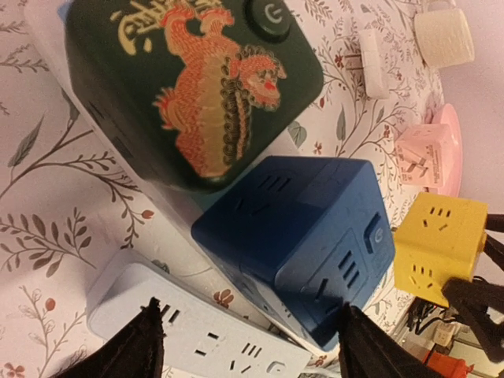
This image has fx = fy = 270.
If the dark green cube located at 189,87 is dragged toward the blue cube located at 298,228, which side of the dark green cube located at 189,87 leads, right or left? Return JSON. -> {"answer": "right"}
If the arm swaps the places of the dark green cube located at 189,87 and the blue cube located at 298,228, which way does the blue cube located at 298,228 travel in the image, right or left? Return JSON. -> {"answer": "left"}
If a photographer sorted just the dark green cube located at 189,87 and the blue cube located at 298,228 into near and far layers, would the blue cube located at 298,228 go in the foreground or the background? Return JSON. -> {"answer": "the background"}
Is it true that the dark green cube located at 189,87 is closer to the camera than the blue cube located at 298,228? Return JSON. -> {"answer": "yes"}
